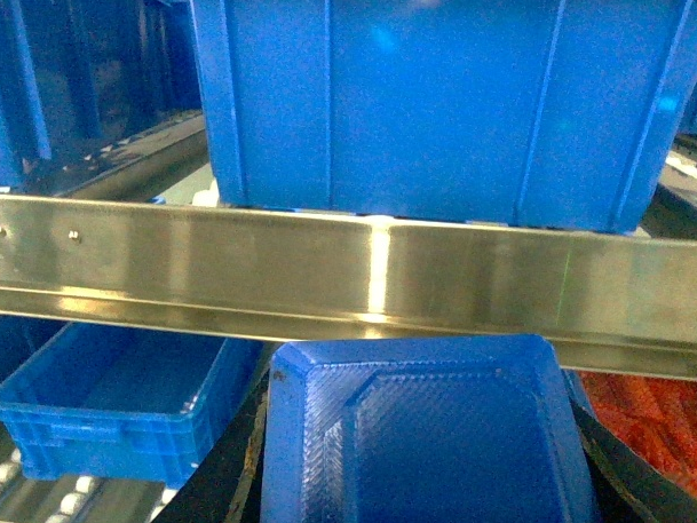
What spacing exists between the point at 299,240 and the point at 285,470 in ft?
0.771

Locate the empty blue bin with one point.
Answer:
(105, 418)

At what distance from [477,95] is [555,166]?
73mm

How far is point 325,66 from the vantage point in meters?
0.308

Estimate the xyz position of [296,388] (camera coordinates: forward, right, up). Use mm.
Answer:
(69, -8, -19)

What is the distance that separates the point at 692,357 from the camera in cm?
29.9

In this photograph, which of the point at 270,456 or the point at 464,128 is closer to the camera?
the point at 270,456

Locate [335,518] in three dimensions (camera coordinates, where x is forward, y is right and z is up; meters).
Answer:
(0.059, -0.002, -0.034)

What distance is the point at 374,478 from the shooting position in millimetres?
62

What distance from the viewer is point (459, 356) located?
7.0cm

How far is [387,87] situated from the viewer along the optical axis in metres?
0.308

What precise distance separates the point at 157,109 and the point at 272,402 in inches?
27.14

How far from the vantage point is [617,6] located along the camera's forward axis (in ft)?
0.877

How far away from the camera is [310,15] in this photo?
296 mm

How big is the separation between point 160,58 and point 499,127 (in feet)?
1.904

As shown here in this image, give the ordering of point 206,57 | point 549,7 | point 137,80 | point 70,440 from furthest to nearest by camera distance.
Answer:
point 70,440
point 137,80
point 206,57
point 549,7

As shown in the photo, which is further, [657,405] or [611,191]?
[657,405]

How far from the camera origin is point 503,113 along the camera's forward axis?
30.5 centimetres
